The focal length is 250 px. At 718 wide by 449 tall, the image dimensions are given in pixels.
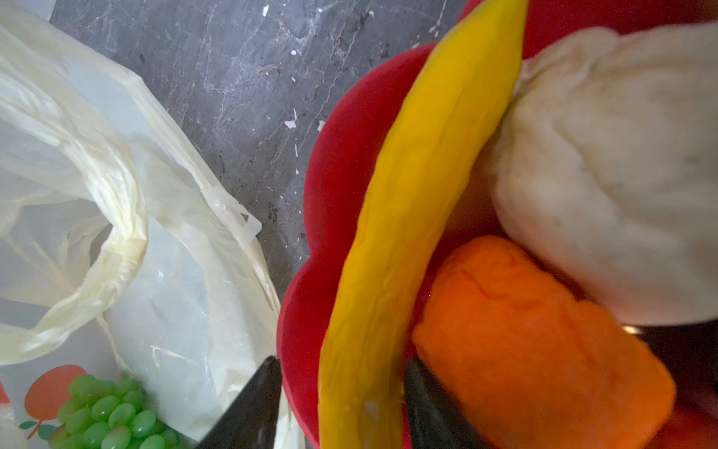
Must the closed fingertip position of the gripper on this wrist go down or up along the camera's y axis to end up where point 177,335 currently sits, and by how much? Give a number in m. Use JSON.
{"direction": "down", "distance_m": 0.043}

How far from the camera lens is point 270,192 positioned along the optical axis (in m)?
0.178

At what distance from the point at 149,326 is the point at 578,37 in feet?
1.116

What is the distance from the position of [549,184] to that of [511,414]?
58 mm

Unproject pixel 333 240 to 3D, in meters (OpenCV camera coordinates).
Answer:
(-0.004, 0.006, 0.110)

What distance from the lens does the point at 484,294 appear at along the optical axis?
7.7 centimetres

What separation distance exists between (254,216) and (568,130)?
17.1cm

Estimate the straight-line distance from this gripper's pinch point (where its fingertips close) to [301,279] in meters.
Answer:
0.036

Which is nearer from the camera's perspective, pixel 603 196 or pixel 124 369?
pixel 603 196

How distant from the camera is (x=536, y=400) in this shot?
0.064 m

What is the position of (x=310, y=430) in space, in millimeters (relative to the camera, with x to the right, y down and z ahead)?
(-14, 85, 111)

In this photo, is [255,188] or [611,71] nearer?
[611,71]

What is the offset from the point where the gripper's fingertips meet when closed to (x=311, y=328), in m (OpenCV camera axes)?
(-0.014, -0.005, 0.025)

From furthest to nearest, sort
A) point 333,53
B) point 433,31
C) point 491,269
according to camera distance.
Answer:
point 333,53 > point 433,31 > point 491,269

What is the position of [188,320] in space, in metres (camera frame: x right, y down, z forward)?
(-0.135, 0.079, 0.220)

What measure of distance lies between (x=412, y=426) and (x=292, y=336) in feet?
0.191

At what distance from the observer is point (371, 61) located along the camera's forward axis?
145 millimetres

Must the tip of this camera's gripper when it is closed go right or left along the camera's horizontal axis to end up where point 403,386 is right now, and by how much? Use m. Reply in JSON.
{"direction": "right", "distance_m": 0.023}

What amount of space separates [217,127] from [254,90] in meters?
0.042

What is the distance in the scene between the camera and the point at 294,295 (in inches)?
4.36

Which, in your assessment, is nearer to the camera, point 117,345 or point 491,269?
point 491,269

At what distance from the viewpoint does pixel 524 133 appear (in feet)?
0.236

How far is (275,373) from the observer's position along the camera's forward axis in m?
0.087

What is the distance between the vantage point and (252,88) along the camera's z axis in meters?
0.181

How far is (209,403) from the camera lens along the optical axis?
0.703 ft

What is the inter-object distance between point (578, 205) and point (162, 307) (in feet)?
0.966

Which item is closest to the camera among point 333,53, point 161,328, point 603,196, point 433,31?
point 603,196
